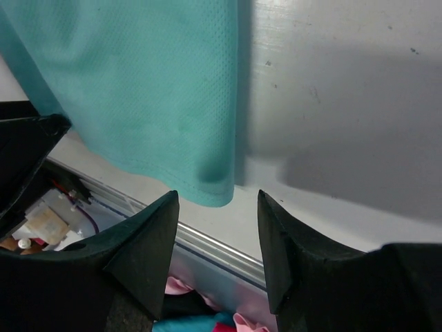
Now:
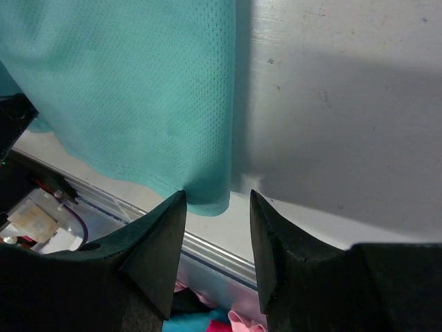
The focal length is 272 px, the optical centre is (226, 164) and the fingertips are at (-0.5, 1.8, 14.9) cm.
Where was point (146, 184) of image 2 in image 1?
[158, 177]
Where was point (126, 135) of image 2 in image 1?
[142, 130]
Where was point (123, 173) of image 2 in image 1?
[138, 166]
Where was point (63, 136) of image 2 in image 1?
[85, 133]
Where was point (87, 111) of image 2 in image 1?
[108, 108]
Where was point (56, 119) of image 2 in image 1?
[80, 116]
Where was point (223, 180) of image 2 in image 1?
[227, 172]
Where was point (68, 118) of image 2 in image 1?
[91, 115]
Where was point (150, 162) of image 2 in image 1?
[162, 156]
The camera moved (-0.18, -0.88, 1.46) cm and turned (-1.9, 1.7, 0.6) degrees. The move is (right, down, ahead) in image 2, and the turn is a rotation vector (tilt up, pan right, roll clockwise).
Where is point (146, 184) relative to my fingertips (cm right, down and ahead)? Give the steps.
Match in image 1: (158, 177)
Lens distortion: small
Corrected for the turn = (158, 177) rotated by (1.9, -1.7, -0.6) degrees = (150, 169)
Parallax in y = 169 - 184 = -15 px
Pixels from centre = 169 - 164 = 5 px
Depth = (focal length × move down - pixels from centre × move ahead) / parallax = (272 × (-0.88) - 5 × 1.46) / (-15) = (-239.36 - 7.3) / (-15) = -246.66 / (-15) = 16.4 cm
Right of the camera = (x - centre x) × depth / focal length = (146 - 226) × 16.4 / 272 = -4.8 cm
Down from the camera = (y - centre y) × depth / focal length = (184 - 164) × 16.4 / 272 = 1.2 cm
From the fingertips = (right, down, depth) - fingertips = (-4.8, 1.2, 16.4) - (-0.5, 1.8, 14.9) = (-4.3, -0.6, 1.5) cm
Would the fingertips close on that exact spot? maybe
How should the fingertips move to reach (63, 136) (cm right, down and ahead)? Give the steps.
Match in image 1: (85, 133)
Lens distortion: small
Corrected for the turn = (85, 133) rotated by (1.9, -1.7, -0.6) degrees = (74, 125)
Parallax in x = 74 - 63 = 11 px
Pixels from centre = 74 - 226 = -152 px
Depth = (focal length × move right - pixels from centre × move ahead) / parallax = (272 × (-0.18) - (-152) × 1.46) / 11 = (-48.96 - (-221.92)) / 11 = 172.96 / 11 = 15.7 cm
Right of the camera = (x - centre x) × depth / focal length = (63 - 226) × 15.7 / 272 = -9.4 cm
Down from the camera = (y - centre y) × depth / focal length = (136 - 164) × 15.7 / 272 = -1.6 cm
From the fingertips = (right, down, depth) - fingertips = (-9.4, -1.6, 15.7) - (-0.5, 1.8, 14.9) = (-8.9, -3.4, 0.8) cm
Would the fingertips close on that exact spot? no
